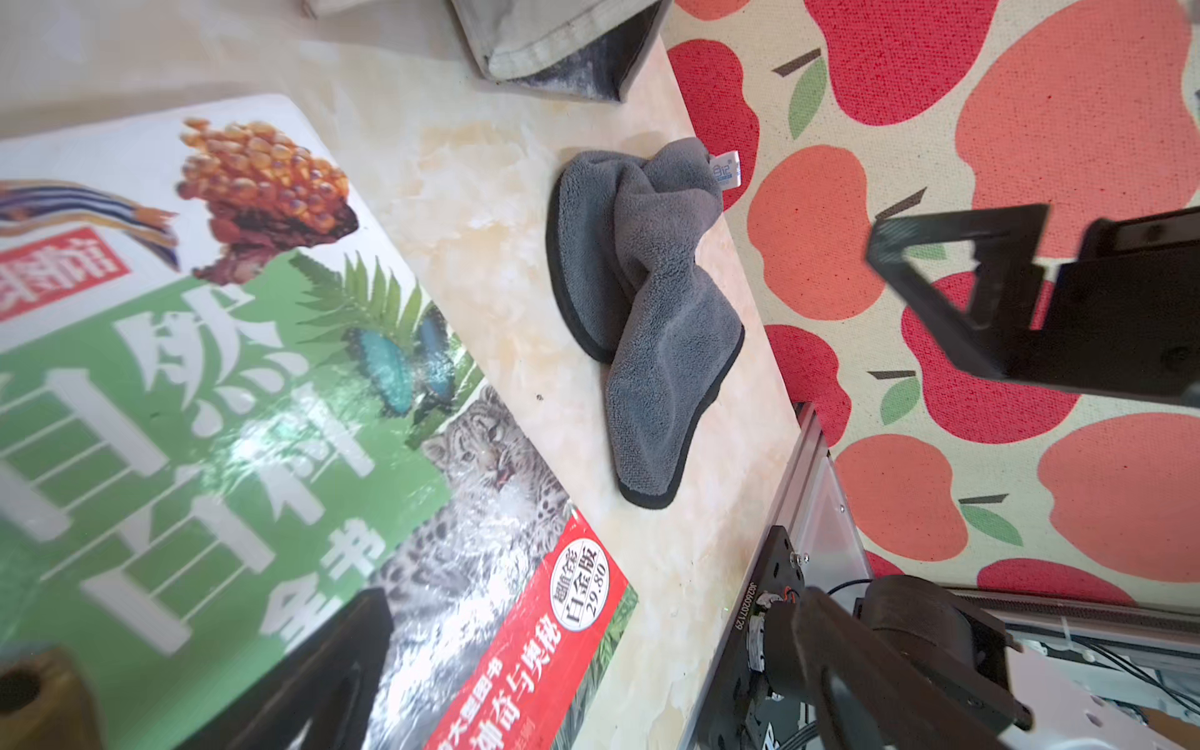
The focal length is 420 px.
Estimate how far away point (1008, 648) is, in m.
0.246
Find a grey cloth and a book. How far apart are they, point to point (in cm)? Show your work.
Grey cloth: at (647, 314), depth ≈ 24.8 cm
Book: at (264, 446), depth ≈ 12.2 cm
Offset across the image ≈ 13.8 cm
Depth offset = 24.8 − 12.2 = 12.6 cm
Total distance = √(offset across the image² + depth offset²) = √(13.8² + 12.6²) = 18.7 cm
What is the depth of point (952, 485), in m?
0.504
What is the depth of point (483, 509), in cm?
16.6
